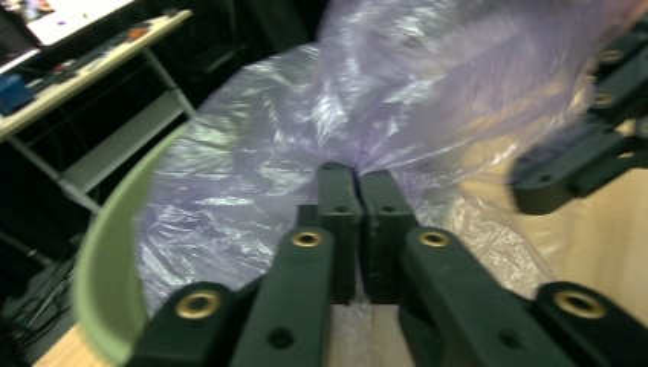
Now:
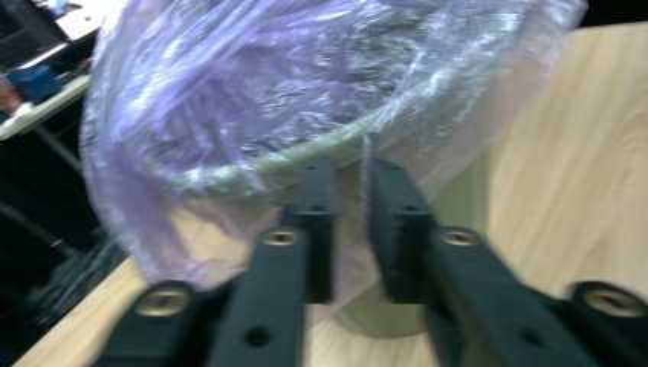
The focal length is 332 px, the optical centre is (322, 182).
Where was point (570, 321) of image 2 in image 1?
on the gripper
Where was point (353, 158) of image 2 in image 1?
hidden
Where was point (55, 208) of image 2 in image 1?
[30, 218]
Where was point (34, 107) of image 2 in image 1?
[4, 119]
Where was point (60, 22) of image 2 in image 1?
[31, 26]
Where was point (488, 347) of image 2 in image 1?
on the gripper
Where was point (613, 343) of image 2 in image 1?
on the gripper
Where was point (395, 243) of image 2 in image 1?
on the gripper
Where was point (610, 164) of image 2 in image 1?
[559, 230]
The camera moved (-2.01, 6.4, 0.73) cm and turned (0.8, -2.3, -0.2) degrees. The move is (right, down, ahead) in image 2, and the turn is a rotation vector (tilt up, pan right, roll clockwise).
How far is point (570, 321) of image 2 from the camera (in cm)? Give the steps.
In image 1: it moves with the camera, so can't triangulate
Depth ≈ 5.8 cm
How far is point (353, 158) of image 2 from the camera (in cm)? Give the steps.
In image 1: hidden, so can't triangulate
Depth ≈ 11.6 cm
